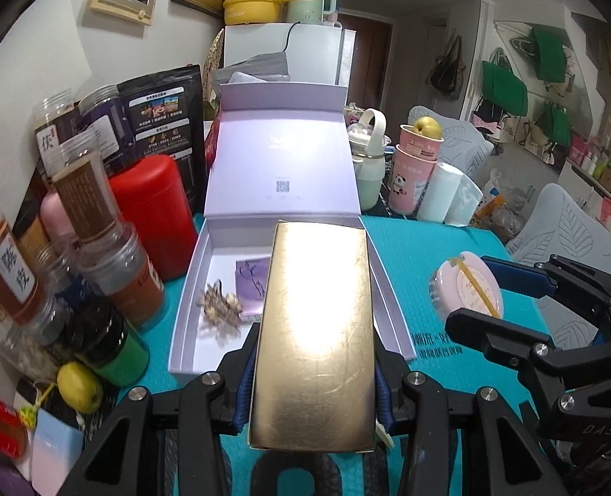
- which one is more distant pixel x=467, y=279 or the gold box near x=316, y=336
- Pixel x=467, y=279.
- Which is farther away in this picture, pixel x=241, y=389 or pixel x=353, y=239?
- Pixel x=353, y=239.
- At what distance from the camera does pixel x=508, y=327 appear?
- 7.9 centimetres.
- I'm trying to figure out if pixel x=329, y=102 or pixel x=323, y=268 is closer to the camera. Which?
- Pixel x=323, y=268.
- How far is pixel x=493, y=323 from where the picture was taken?
- 8.4 centimetres.
- Checking: how far is pixel x=323, y=268 from the gold box near x=316, y=336?
- 3.0 centimetres.
